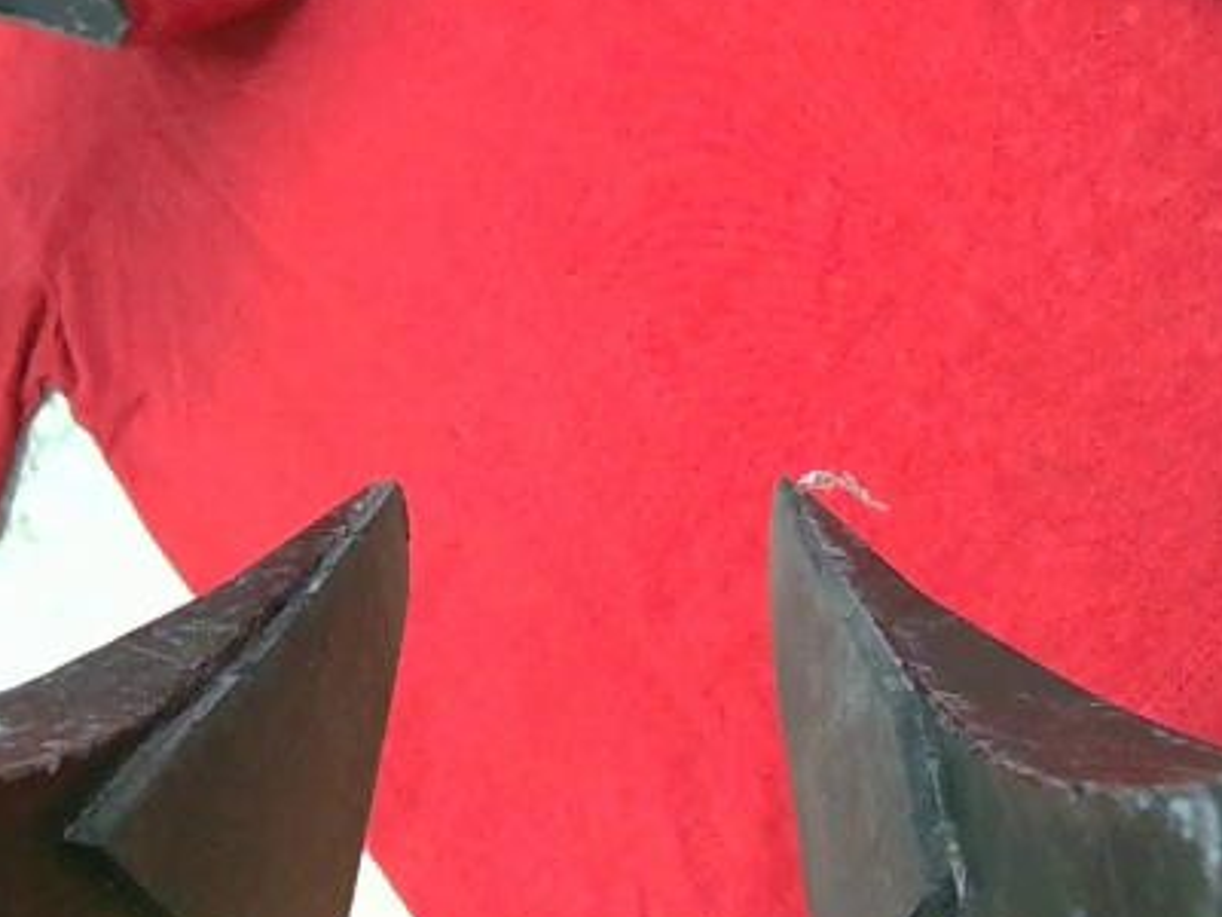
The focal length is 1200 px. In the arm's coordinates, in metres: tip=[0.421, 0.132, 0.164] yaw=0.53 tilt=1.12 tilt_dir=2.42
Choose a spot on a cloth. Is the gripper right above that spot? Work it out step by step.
Cloth: at (979, 81)
Where the gripper would land: (964, 529)
Offset right in the picture ≈ 0.009 m
Offset up in the picture ≈ 0.104 m
Picture right, in the arm's axes = (cos(yaw), sin(yaw)) = (cos(0.53), sin(0.53)) = (0.863, 0.506)
Picture up, in the arm's axes = (-sin(yaw), cos(yaw)) = (-0.506, 0.863)
Move = offset right × picture right + offset up × picture up = 0.009 × (0.863, 0.506) + 0.104 × (-0.506, 0.863) = (-0.045, 0.094) m
Goal = tip + move = (0.421, 0.132) + (-0.045, 0.094) = (0.376, 0.226) m
Length of the move = √((-0.045)² + 0.094²) = 0.104 m
Lined up (within 0.02 m)? 0.104 ≥ 0.02, so no
